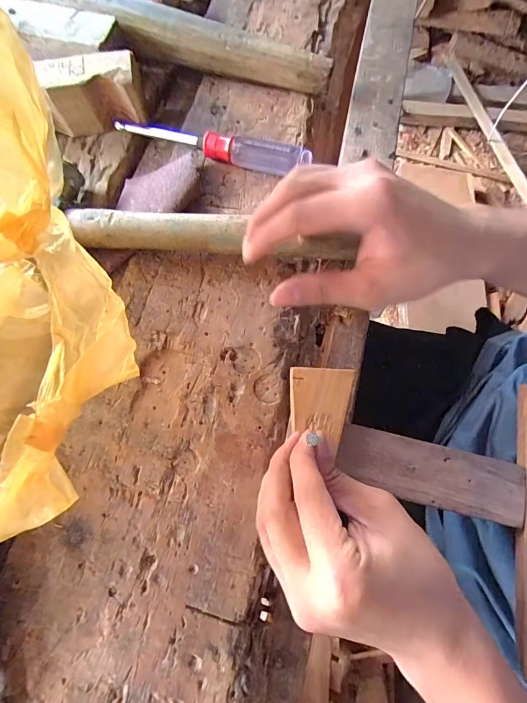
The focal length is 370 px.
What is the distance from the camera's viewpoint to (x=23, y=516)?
0.628 feet

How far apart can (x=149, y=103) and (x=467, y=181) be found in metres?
1.166

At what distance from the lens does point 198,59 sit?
349 millimetres

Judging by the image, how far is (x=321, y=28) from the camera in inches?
15.38

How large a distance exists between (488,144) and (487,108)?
0.153 m

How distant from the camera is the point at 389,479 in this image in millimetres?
241

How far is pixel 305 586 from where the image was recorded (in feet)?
0.557

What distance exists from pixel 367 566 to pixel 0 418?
8.95 inches

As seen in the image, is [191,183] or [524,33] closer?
[191,183]

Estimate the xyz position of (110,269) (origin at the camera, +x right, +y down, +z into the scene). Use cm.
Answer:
(-12.5, -6.7, 30.2)

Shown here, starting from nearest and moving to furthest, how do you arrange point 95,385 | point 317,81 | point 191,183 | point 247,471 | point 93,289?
point 95,385, point 93,289, point 247,471, point 191,183, point 317,81

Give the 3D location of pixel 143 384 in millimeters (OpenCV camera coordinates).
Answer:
(-88, 24, 272)

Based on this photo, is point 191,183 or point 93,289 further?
point 191,183

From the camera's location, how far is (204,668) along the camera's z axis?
0.214 metres

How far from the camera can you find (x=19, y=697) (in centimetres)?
21.2

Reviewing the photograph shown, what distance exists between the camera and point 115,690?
0.213 meters

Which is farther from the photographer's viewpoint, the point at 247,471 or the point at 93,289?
the point at 247,471

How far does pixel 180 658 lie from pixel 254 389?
0.546 ft

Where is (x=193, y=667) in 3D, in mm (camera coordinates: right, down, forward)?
(-41, 184, 214)

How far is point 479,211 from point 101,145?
0.322m

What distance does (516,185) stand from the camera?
4.026ft

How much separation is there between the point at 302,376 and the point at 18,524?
17.9cm

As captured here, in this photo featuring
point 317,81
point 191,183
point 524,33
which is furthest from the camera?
point 524,33
